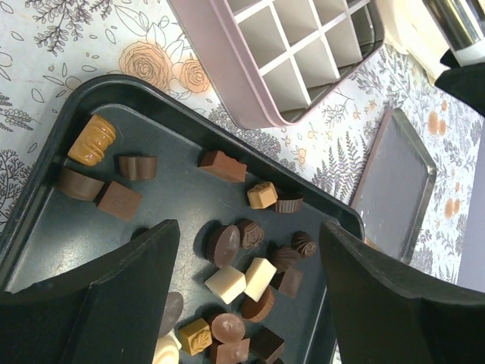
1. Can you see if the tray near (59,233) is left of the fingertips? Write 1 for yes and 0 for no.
1
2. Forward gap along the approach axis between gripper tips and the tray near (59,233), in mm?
Approx. 29 millimeters.
